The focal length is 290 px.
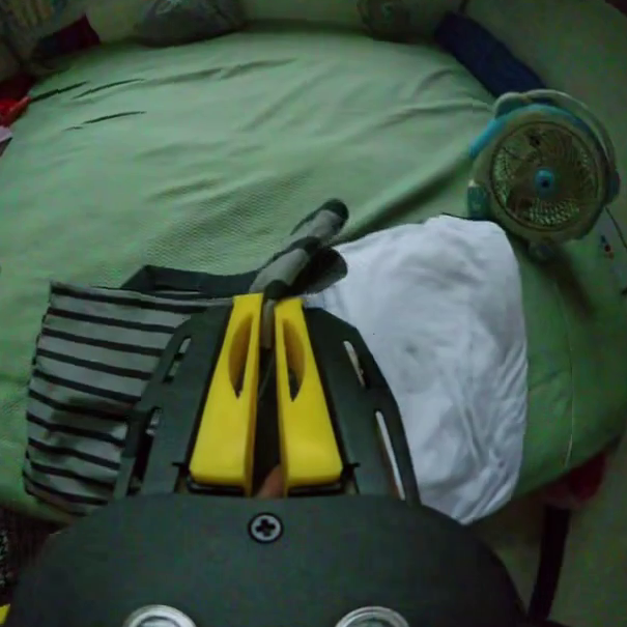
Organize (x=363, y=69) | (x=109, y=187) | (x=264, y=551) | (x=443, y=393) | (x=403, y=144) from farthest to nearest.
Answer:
(x=363, y=69) > (x=403, y=144) > (x=109, y=187) > (x=443, y=393) > (x=264, y=551)

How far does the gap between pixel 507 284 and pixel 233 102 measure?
75.0cm

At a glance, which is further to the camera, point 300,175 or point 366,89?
point 366,89

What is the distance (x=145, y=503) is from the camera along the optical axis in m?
0.045

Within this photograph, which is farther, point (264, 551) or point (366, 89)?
point (366, 89)

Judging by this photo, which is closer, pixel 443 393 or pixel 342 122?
pixel 443 393

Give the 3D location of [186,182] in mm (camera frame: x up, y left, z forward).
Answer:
(261, 248, 506)

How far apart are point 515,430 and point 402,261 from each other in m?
0.277

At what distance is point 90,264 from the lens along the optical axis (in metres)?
0.422

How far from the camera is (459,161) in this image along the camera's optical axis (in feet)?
1.950

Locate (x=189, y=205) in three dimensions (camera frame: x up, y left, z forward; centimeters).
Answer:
(20.3, 22.9, 48.8)

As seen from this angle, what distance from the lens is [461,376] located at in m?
0.311

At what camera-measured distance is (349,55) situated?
80.1 centimetres

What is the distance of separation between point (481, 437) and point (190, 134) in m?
0.793

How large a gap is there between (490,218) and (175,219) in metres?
0.660

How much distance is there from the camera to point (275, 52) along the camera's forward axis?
767 millimetres

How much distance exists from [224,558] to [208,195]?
563 mm

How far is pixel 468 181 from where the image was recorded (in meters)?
0.590

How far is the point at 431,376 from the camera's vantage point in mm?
306

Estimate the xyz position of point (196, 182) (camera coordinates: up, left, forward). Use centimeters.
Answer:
(25.9, 22.6, 50.8)

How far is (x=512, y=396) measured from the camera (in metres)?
0.333

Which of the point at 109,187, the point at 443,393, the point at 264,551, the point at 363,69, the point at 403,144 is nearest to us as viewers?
the point at 264,551

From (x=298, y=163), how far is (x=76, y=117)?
0.741 m
